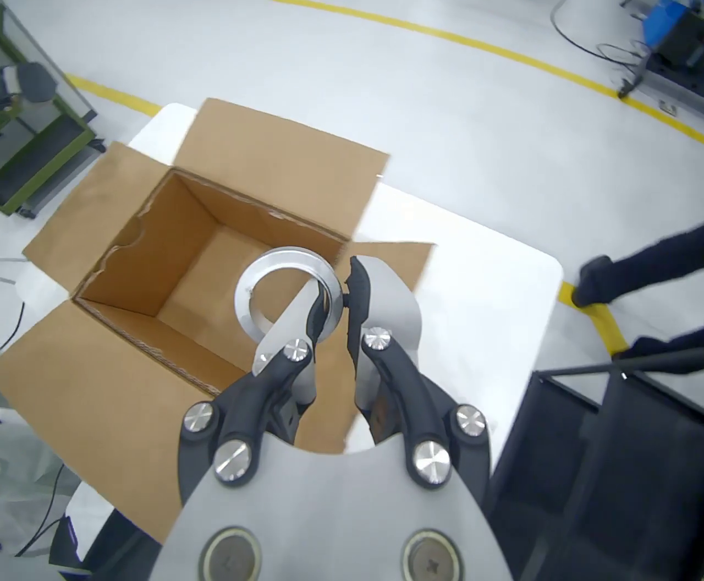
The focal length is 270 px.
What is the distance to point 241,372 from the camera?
0.417m

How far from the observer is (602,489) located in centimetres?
49.7

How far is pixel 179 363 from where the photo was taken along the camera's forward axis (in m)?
0.309

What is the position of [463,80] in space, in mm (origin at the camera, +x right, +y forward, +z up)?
(711, 1466, 1179)

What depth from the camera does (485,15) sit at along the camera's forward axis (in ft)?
5.476

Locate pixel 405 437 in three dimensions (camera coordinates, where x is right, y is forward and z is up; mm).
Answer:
(15, 61, -38)

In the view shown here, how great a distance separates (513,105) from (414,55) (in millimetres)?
682

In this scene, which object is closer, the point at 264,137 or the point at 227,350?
the point at 264,137

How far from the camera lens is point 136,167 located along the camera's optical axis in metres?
0.381

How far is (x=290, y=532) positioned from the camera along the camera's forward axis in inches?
1.82

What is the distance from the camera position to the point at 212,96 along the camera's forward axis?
1.515 meters

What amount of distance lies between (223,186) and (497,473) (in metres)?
1.131

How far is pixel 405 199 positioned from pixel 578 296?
1.011 metres

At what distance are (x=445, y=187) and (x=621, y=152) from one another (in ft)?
3.505

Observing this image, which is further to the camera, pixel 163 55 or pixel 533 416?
pixel 163 55

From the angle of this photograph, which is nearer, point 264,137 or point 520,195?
point 264,137

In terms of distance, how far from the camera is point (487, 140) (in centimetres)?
132.4
